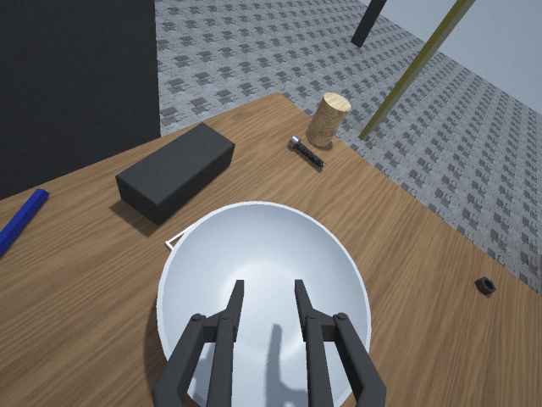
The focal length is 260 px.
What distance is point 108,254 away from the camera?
0.19 m

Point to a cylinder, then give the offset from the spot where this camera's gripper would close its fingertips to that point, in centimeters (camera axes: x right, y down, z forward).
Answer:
(327, 119), offset (7.0, -16.0, 14.2)

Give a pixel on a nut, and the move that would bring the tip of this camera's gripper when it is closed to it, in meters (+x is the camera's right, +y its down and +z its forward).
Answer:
(485, 286), offset (0.235, 0.034, 0.105)

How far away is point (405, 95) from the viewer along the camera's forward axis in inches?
88.75

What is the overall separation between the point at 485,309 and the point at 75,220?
0.40 meters

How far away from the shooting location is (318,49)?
7.419 ft

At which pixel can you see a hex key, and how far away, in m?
(175,237), 0.213 m

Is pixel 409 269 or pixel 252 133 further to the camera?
pixel 252 133

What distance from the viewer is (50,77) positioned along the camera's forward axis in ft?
1.45

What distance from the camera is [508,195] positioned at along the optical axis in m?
1.78

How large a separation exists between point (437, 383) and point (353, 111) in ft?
6.02

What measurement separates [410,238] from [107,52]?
0.60m

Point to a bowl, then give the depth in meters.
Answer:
(269, 303), 0.204 meters

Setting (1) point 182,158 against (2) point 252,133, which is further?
(2) point 252,133

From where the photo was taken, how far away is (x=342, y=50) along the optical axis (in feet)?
7.95

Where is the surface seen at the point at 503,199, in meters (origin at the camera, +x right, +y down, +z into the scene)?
(1.561, -0.026, 1.729)

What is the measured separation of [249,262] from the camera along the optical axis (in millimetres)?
219

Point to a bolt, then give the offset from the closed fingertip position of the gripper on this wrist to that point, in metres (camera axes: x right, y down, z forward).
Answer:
(305, 151), offset (0.043, -0.120, 0.142)

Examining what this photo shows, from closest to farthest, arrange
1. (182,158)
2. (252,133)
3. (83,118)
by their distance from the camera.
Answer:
(182,158) → (252,133) → (83,118)

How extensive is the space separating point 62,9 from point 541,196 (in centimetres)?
281.2

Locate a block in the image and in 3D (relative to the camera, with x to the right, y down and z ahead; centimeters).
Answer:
(174, 173), at (-8.0, -2.5, 21.3)

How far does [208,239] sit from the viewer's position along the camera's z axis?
0.659 ft

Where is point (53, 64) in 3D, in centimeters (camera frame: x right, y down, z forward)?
(-36.5, -23.2, 43.2)
